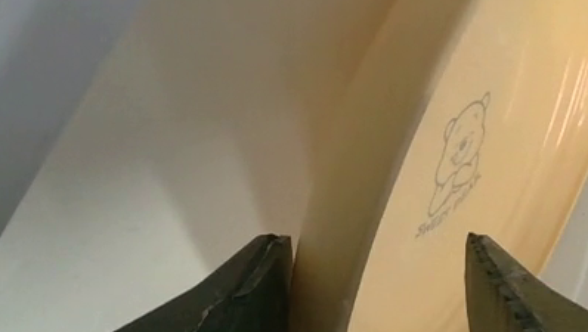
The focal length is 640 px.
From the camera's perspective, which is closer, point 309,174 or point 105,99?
point 105,99

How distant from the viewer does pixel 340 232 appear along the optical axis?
12.1 cm

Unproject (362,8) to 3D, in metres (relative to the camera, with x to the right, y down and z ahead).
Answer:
(0.021, -0.047, 0.188)

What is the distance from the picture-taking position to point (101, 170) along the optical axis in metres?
0.161

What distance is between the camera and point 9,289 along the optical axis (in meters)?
0.159

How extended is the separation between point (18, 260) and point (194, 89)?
0.187 feet

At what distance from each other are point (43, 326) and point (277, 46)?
93mm

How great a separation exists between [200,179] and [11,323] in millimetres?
56

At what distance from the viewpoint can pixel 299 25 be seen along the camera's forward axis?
17.8cm

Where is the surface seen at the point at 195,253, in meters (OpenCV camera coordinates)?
(-0.027, 0.025, 0.187)

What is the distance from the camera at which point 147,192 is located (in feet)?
0.559

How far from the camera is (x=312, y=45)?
183 mm

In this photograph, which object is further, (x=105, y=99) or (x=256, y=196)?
(x=256, y=196)

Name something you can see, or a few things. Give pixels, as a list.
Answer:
- orange plate (519, 105)

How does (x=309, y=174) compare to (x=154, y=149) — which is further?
(x=309, y=174)

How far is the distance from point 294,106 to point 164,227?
4.9 centimetres

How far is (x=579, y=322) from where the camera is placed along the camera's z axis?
0.283 ft

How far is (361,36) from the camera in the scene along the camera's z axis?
0.630 ft
